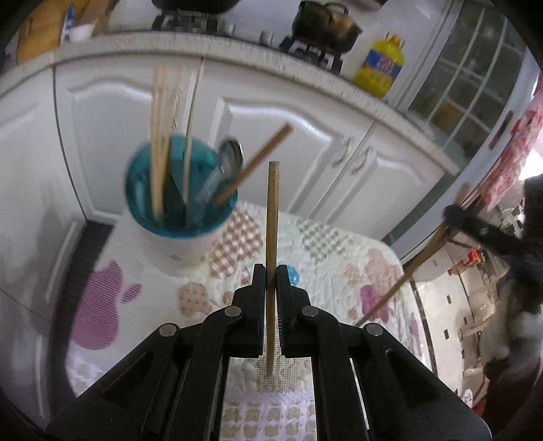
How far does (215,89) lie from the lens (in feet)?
1.237

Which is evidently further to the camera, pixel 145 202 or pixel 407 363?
pixel 145 202

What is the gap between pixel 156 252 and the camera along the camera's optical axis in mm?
199

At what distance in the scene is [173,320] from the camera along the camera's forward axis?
0.215 metres

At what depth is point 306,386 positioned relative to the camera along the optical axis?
0.208m

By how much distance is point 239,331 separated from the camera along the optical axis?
0.072 metres

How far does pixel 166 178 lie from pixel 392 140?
22.68 inches

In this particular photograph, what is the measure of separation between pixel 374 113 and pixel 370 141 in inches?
4.01

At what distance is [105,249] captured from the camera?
0.232 metres

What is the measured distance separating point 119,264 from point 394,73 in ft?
3.676

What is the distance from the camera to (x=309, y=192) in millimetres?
642

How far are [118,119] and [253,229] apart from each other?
0.448m

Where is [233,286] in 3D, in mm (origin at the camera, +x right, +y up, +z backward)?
(-48, -89, -275)

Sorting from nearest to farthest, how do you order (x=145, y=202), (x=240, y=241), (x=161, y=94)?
(x=161, y=94)
(x=145, y=202)
(x=240, y=241)

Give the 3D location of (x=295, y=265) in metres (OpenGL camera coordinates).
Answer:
(0.043, -0.071, -0.333)

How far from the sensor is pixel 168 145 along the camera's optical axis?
8.15 inches

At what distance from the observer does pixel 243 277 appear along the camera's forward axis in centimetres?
28.9

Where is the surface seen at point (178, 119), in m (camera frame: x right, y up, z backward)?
(-0.212, 0.241, -0.417)

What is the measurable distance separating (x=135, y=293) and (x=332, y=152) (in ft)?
1.777

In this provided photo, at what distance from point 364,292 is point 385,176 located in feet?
1.420

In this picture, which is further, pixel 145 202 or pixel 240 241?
pixel 240 241

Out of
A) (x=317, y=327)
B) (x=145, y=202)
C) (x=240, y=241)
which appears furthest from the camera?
(x=240, y=241)

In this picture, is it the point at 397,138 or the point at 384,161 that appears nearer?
the point at 397,138
